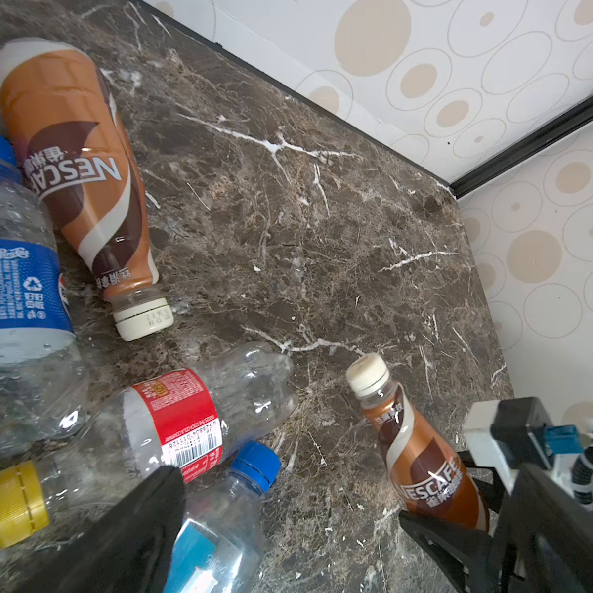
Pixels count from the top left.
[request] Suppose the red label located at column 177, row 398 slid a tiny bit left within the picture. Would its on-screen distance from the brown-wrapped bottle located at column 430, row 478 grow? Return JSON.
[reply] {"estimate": "yes"}
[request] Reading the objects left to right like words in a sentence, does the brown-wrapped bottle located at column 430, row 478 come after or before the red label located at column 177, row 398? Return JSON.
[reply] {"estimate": "after"}
